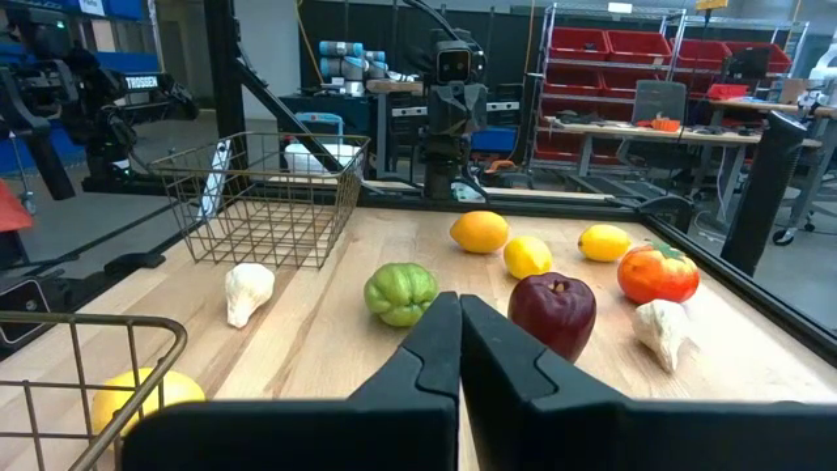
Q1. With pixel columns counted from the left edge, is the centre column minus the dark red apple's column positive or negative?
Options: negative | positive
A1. negative

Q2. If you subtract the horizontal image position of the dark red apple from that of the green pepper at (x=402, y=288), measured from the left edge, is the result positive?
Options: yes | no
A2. no

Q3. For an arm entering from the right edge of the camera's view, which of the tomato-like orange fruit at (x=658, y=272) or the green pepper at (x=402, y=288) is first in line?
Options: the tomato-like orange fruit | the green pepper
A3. the tomato-like orange fruit

